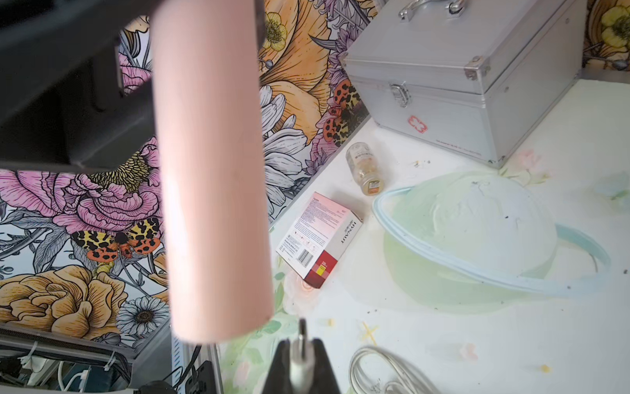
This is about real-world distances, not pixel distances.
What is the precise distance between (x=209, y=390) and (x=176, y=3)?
0.563m

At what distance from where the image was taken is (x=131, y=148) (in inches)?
3.64

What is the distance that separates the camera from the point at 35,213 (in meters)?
0.432

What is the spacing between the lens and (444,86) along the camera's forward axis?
1.077 ft

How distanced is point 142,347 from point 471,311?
2.498 ft

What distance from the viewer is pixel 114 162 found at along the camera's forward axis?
0.311ft

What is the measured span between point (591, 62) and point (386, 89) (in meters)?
0.272

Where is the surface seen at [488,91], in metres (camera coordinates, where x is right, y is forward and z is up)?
(0.188, 0.300, 0.107)

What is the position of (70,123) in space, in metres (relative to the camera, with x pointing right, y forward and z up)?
(-0.087, 0.088, 0.024)

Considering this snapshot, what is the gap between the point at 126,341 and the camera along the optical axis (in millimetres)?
628

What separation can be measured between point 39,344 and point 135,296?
0.637 ft

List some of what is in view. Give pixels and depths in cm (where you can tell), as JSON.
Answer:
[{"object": "small charging plug", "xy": [301, 355], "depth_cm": 8.1}, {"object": "small jar", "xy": [363, 167], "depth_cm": 46.3}, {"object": "upturned clear bowl", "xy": [478, 231]}, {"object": "silver case", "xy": [459, 77], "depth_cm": 30.1}]

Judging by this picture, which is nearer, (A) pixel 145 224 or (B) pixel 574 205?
(B) pixel 574 205

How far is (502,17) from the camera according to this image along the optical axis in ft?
0.940

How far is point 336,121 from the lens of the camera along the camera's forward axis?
0.636m

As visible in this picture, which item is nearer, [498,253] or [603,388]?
[603,388]

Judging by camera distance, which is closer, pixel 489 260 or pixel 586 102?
pixel 489 260

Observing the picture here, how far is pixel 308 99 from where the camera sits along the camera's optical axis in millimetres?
581
